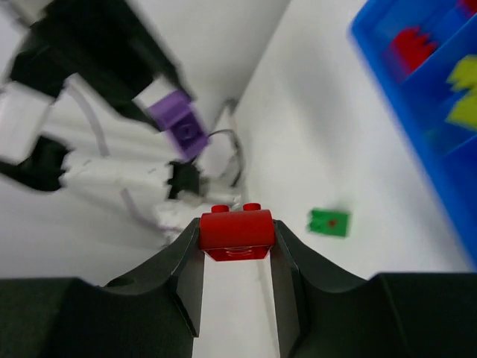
Input: To pick up the red brick, how wide is it across?
1: 3.2 centimeters
2: 10.9 centimeters
3: 7.2 centimeters
4: 4.8 centimeters
Output: 1
Input: Give me the depth of the red brick.
1: 12.3 centimeters
2: 7.3 centimeters
Output: 1
